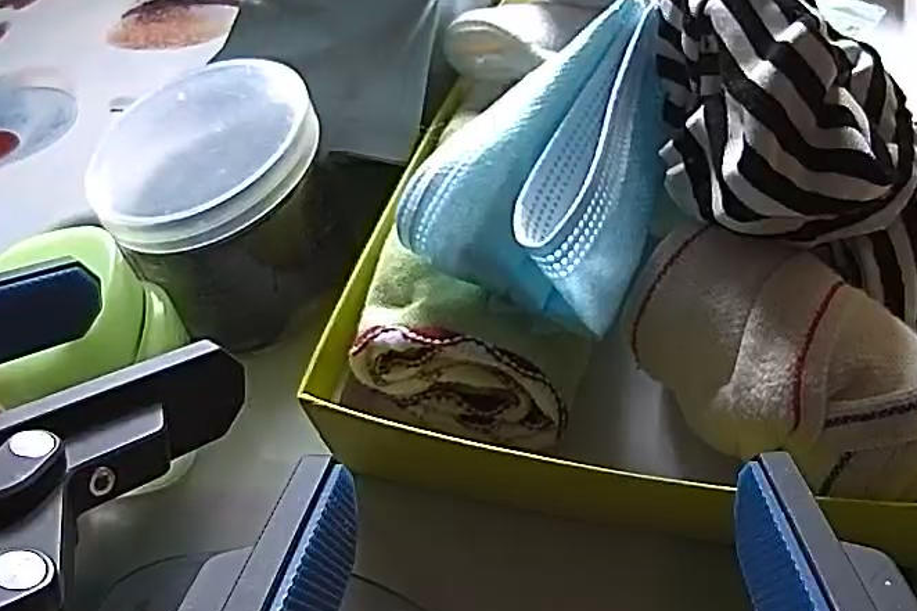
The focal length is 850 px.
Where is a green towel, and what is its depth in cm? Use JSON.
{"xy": [468, 365], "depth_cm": 19.5}
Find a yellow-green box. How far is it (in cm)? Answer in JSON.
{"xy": [376, 446], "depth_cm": 19.4}
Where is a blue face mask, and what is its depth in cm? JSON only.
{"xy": [538, 202], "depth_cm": 18.7}
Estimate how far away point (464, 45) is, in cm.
25.5
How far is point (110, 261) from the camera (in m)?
0.192
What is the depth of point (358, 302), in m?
0.213
